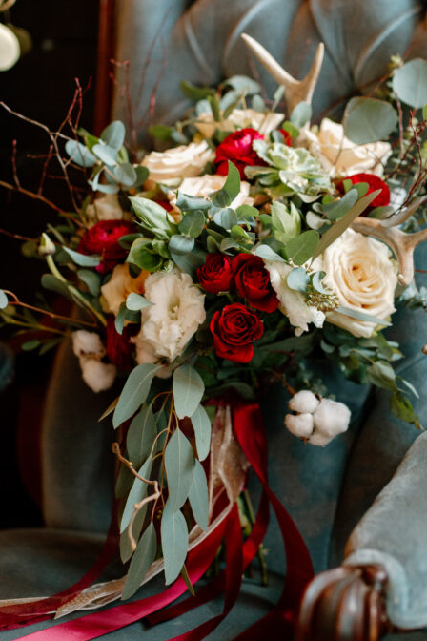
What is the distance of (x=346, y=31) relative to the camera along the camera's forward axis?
0.94 meters

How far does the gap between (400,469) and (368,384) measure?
0.23 meters

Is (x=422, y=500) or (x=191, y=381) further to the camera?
(x=191, y=381)

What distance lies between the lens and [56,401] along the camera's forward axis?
100cm

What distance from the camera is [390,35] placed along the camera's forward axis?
0.92 m

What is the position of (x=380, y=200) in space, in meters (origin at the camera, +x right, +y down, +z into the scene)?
(0.16, -0.11, 0.69)

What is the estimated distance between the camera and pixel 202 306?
67cm

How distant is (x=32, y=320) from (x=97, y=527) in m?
0.28

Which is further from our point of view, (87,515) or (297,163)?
(87,515)

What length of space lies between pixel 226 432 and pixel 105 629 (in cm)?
23

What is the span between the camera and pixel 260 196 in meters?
0.73

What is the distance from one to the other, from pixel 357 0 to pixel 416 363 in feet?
1.54

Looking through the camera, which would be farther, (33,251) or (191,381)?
(33,251)

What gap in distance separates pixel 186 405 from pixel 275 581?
323 millimetres

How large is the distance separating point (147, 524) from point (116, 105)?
0.58 m

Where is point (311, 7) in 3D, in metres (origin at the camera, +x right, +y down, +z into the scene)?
(0.13, -0.42, 0.97)

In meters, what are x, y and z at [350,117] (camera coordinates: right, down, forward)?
(0.14, -0.20, 0.74)

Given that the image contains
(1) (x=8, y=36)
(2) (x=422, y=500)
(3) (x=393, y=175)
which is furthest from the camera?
(1) (x=8, y=36)

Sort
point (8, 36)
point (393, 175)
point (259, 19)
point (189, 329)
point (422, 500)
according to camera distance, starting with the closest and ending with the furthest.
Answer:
point (422, 500) < point (189, 329) < point (393, 175) < point (259, 19) < point (8, 36)

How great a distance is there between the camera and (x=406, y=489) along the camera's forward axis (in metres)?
0.58

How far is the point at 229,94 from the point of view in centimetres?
90

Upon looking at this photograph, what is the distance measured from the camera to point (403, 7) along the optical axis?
92cm

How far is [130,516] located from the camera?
27.9 inches
